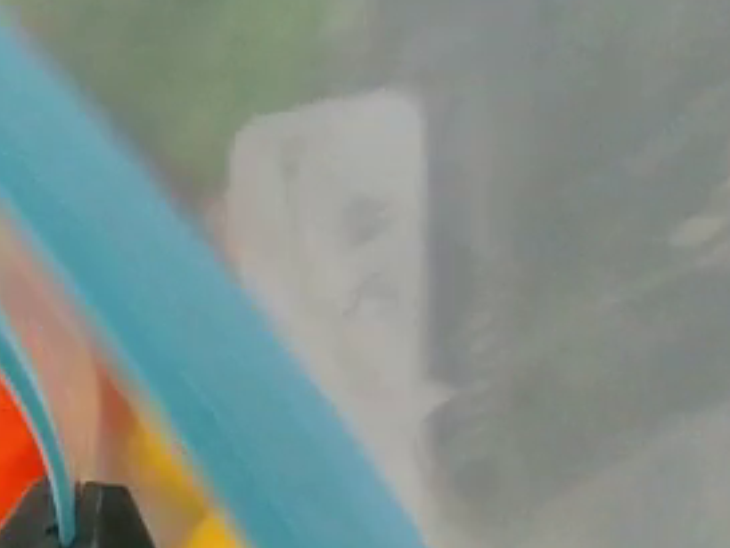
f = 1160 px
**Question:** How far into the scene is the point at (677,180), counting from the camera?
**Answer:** 349 mm

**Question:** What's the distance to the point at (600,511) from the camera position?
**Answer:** 348 mm

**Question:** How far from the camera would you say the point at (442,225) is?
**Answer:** 372 mm

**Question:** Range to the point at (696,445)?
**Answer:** 341 mm

